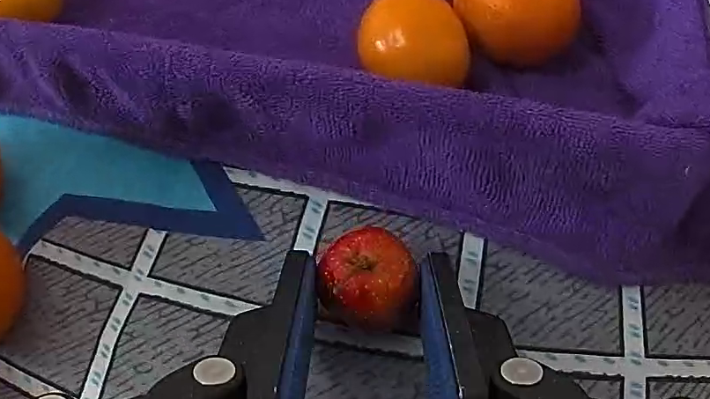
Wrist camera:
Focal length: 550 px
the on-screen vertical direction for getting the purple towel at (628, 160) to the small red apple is down
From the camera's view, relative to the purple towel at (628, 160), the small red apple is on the left.
